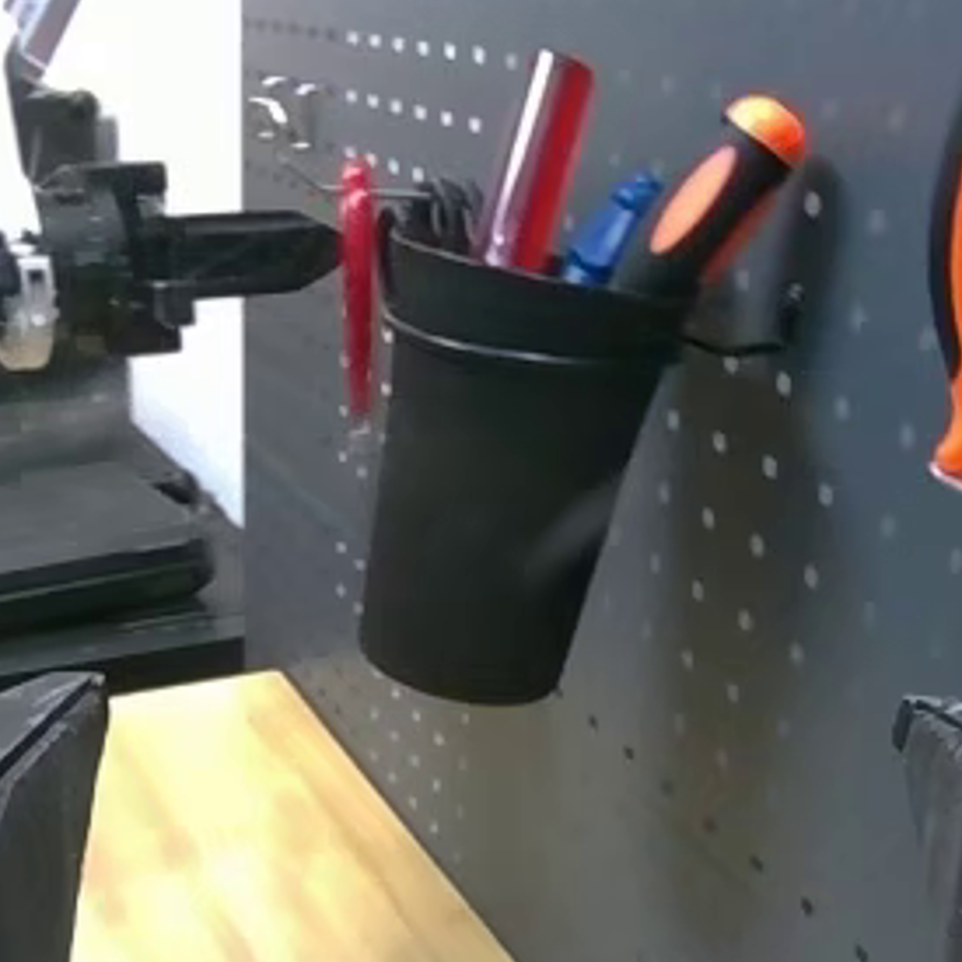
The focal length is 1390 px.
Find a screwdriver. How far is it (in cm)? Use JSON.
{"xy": [718, 201], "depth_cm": 35.3}
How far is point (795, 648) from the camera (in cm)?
40.4
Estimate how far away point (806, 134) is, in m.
0.369
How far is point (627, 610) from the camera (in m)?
0.481
